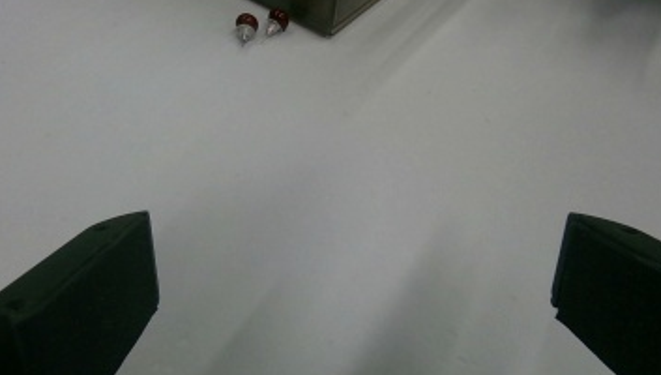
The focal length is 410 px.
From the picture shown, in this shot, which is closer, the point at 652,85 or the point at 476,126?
the point at 476,126

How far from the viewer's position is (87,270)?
65 mm

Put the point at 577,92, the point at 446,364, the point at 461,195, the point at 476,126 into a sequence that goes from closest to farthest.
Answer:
the point at 446,364, the point at 461,195, the point at 476,126, the point at 577,92

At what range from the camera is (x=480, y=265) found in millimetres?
152

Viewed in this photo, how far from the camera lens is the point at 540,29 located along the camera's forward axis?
0.255m

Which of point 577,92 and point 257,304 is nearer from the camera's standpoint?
point 257,304

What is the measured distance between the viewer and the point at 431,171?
0.577 ft

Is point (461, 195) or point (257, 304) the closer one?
point (257, 304)

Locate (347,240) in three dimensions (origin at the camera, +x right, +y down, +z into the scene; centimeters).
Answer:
(0.6, 2.0, 15.1)

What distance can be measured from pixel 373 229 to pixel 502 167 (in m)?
0.070

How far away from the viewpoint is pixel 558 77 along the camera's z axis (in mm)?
227

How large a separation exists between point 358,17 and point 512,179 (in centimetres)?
12.6

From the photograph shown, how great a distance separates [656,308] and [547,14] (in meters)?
0.252

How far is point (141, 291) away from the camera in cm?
8.0

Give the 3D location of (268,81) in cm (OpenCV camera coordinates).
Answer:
(-3.0, -5.1, 19.5)

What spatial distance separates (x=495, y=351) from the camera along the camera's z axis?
0.438 ft

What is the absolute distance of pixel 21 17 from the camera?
0.655 feet

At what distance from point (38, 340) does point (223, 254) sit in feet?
0.283

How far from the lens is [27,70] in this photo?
180 millimetres

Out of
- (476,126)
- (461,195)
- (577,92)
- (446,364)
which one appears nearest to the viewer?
(446,364)

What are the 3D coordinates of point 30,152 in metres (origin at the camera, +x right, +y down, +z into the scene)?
(-0.117, -0.014, 0.155)

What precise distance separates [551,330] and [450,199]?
59 mm

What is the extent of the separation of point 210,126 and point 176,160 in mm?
22
